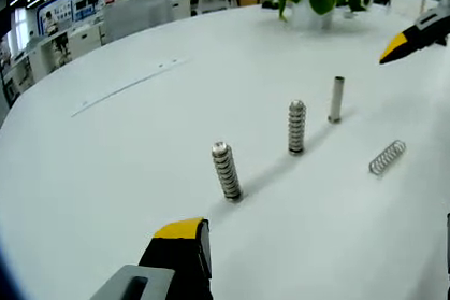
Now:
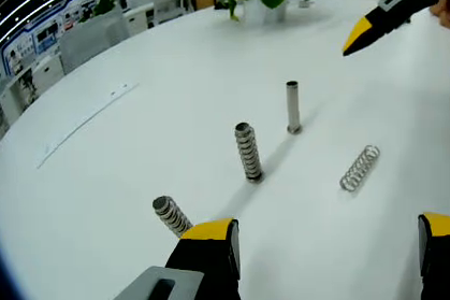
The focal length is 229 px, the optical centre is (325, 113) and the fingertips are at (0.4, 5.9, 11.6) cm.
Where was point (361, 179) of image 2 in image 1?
[387, 165]
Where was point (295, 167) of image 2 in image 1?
[331, 150]
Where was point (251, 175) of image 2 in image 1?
[294, 148]
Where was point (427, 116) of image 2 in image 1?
out of view
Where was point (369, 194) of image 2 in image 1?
[394, 180]
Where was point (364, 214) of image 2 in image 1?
[387, 195]
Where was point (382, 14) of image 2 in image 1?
[417, 32]
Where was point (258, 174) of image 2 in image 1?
[300, 149]
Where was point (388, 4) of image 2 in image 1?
[423, 24]
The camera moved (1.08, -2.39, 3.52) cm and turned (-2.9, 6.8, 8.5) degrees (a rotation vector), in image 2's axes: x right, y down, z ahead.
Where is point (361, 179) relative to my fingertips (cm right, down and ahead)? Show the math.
Match in image 1: (387, 165)
Lens distortion: small
Without the rotation = (387, 165) rotated by (2.9, -6.8, -8.5) degrees = (364, 144)
Shift in y = 144 - 179 = -35 px
Pixels from centre = 144 - 113 = 31 px
Depth = (focal length × move down - pixels from centre × move ahead) / shift = (229 × (-2.39) - 31 × 3.52) / (-35) = (-547.31 - 109.12) / (-35) = -656.43 / (-35) = 18.8 cm
Right of the camera ≈ 3.1 cm
Down from the camera ≈ 5.6 cm
Offset = (right, down, depth) - fingertips = (3.1, 5.6, 18.8) - (0.4, 5.9, 11.6) = (2.7, -0.3, 7.2) cm
Between the fingers? no
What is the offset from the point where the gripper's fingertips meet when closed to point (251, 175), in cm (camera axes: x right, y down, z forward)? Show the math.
Match in image 1: (294, 148)
Lens distortion: too large to triangulate
Depth by eye ≈ 18.7 cm
Right of the camera ≈ -6.4 cm
Down from the camera ≈ 5.4 cm
Offset = (right, down, depth) - fingertips = (-6.4, 5.4, 18.7) - (0.4, 5.9, 11.6) = (-6.8, -0.5, 7.1) cm
Between the fingers? no
